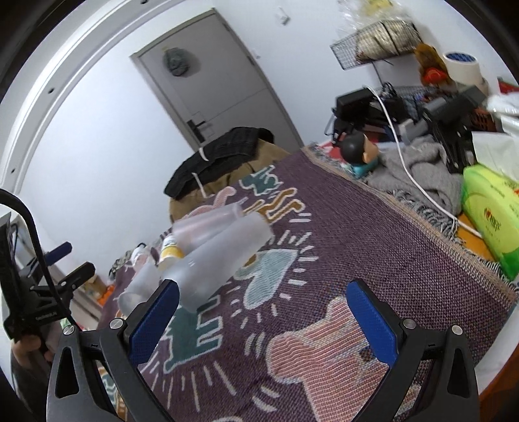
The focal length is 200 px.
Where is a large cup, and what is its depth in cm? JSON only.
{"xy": [199, 274], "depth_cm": 27.5}
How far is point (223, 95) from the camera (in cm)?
144.1
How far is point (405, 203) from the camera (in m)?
0.22
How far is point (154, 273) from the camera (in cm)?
42.9
